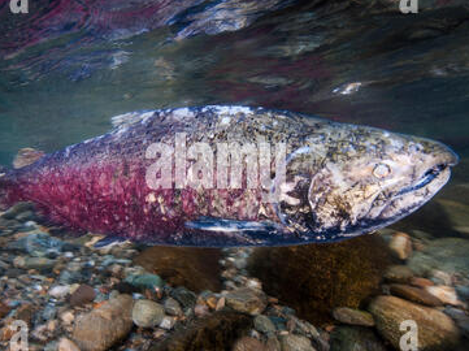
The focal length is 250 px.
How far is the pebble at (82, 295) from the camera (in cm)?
263.5
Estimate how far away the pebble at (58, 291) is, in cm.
273.4
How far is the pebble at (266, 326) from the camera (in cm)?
242.3
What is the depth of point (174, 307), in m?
2.57
